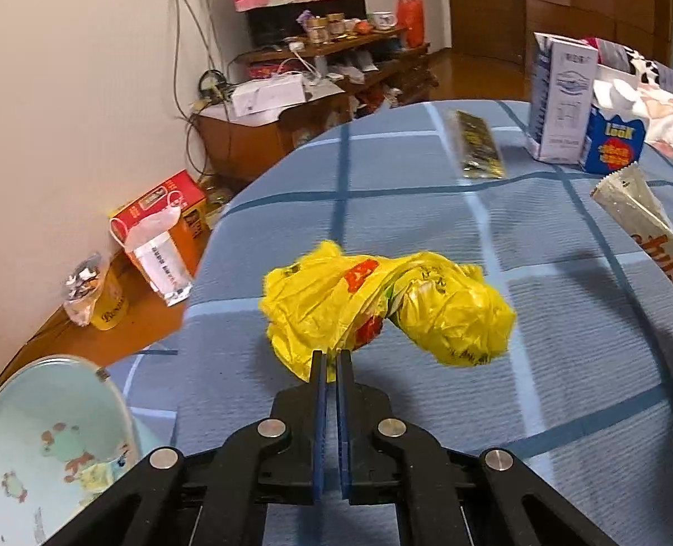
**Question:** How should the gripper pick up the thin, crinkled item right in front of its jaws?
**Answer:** Close the jaws gently on a loose fold and lift slowly so the thin plastic doesn't tear.

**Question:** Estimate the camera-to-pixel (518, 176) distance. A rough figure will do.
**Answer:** 0.28 m or so.

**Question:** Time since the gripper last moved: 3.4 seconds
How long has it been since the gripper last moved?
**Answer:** 3.4 seconds

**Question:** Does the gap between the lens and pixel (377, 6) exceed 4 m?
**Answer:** No.

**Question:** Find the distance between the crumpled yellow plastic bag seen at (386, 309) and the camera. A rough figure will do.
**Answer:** Its depth is about 0.12 m.

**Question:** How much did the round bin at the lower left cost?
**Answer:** Can't tell from the photo.

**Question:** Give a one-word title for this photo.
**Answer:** Clutter

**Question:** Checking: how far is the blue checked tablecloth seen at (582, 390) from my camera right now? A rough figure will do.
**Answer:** It's roughly 0.14 m from the lens.

